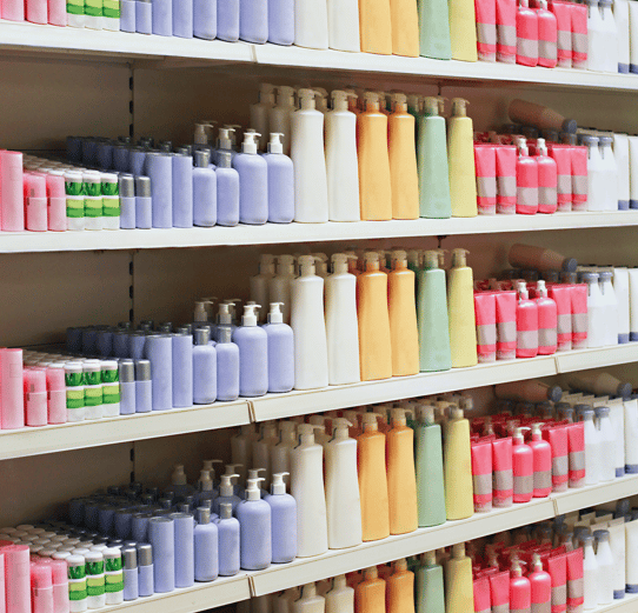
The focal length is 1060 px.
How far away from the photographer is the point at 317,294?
105 inches

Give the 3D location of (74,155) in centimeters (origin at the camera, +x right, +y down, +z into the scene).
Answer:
(-60, -37, 258)

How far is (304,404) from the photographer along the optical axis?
2.63m

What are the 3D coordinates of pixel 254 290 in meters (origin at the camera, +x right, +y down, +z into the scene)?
(-0.17, -0.04, 2.78)

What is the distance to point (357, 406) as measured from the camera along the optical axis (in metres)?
2.98

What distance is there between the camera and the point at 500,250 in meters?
3.73

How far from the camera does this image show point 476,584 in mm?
3079

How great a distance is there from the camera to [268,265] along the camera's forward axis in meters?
2.80

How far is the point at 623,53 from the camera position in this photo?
139 inches

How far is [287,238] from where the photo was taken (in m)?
2.58

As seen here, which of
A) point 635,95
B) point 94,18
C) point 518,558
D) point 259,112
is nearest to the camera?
point 94,18

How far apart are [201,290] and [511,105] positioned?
136 centimetres

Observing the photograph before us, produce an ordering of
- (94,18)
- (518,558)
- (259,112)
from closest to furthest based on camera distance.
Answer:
(94,18), (259,112), (518,558)

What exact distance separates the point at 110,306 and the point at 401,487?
0.91 meters

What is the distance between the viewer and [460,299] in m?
3.01

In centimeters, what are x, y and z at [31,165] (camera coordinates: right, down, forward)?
(-62, -31, 230)

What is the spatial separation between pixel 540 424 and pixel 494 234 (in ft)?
2.35

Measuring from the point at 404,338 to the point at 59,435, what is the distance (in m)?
1.02

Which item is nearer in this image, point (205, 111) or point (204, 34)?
point (204, 34)

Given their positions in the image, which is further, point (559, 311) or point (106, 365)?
point (559, 311)

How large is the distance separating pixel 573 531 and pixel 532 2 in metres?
1.70

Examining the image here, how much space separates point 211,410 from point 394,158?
2.84ft
